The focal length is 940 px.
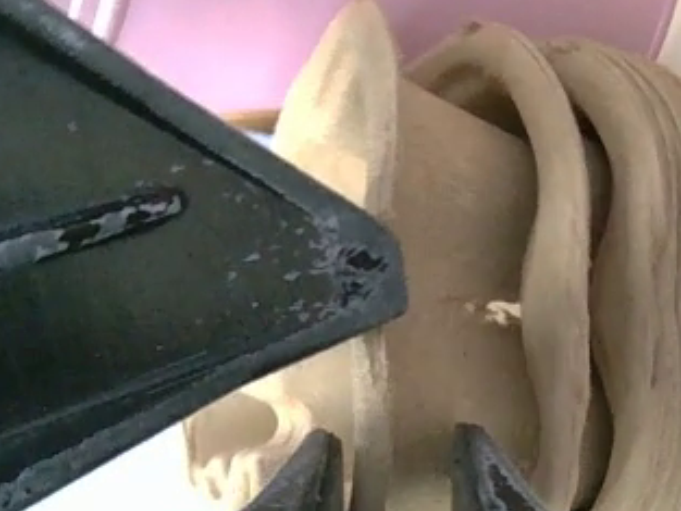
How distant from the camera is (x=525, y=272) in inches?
5.83

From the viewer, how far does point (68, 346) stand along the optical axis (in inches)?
3.85

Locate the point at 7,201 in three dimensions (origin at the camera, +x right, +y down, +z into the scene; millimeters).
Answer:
(-31, -5, 92)

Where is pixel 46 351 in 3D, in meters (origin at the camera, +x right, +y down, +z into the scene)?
(-0.029, 0.010, 0.097)

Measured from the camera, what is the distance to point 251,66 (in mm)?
218

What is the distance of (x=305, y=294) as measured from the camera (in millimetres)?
114

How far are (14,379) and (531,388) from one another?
0.084 meters

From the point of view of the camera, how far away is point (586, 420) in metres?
0.150

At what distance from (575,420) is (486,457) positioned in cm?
2.8

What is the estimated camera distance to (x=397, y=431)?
0.134 m

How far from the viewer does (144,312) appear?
10.2cm

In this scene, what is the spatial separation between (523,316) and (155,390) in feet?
0.220

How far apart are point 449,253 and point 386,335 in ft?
0.061

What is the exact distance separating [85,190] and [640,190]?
91mm

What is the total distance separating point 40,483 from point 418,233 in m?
0.068

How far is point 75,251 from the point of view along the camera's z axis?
0.097 metres

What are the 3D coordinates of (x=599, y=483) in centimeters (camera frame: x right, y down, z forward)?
(4.4, 3.9, 15.4)

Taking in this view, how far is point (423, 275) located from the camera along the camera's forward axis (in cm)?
14.0
